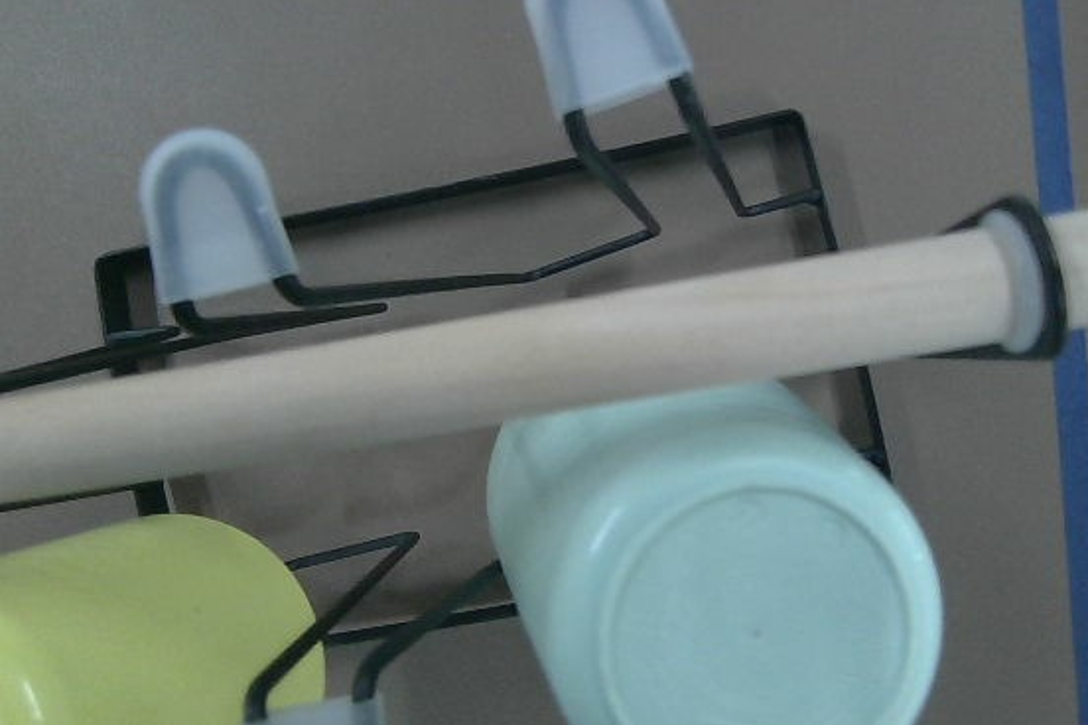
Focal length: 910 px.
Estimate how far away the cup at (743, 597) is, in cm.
13.0
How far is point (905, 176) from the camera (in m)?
0.282
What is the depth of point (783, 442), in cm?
12.1
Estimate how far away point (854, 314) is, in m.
0.109
